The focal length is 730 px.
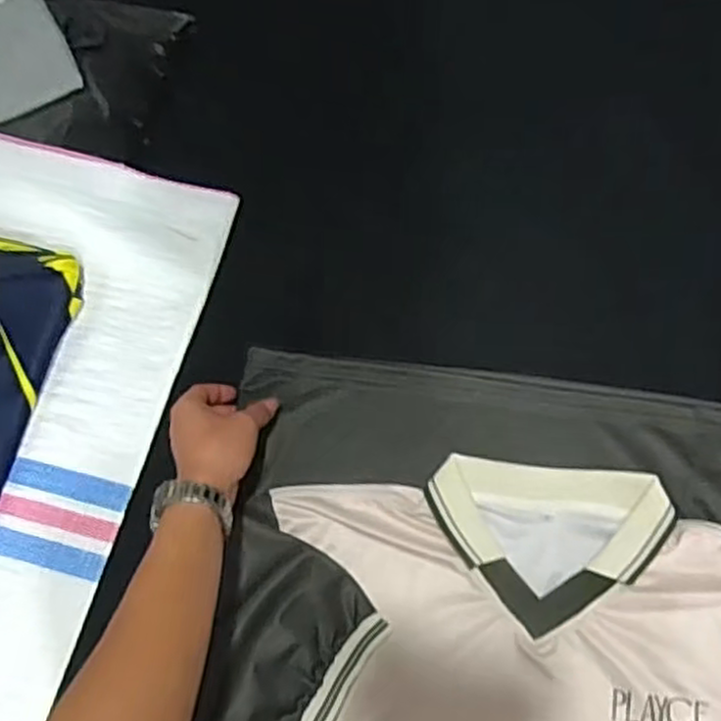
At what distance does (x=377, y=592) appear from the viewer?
0.629m

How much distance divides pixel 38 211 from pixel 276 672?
544 millimetres

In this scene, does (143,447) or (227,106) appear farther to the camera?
(227,106)

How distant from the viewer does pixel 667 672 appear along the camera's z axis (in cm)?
57.3

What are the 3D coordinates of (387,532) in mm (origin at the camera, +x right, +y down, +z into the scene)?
(25, 161, 647)

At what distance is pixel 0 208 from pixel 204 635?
1.819ft

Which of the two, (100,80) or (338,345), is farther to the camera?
(100,80)

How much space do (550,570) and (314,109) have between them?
573 mm

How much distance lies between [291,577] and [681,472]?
0.369 metres

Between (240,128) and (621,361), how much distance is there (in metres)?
0.488

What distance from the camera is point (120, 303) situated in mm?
789

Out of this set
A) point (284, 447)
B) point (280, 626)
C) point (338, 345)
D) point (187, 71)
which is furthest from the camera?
point (187, 71)

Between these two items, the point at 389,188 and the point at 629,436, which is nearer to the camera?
the point at 629,436

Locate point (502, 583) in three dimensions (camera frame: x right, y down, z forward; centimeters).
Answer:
(12.7, 20.2, 61.9)

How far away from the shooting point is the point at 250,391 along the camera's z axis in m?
0.701

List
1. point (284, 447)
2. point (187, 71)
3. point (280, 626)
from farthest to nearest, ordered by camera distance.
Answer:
point (187, 71) > point (284, 447) > point (280, 626)

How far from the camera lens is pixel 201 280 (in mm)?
781

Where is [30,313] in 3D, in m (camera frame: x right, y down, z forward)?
(-0.327, -0.037, 0.763)

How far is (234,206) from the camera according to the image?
0.818 m

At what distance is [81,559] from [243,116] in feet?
1.648

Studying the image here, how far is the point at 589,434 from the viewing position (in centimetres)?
67.3

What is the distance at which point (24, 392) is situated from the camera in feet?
2.428

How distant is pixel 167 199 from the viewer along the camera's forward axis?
0.817 m
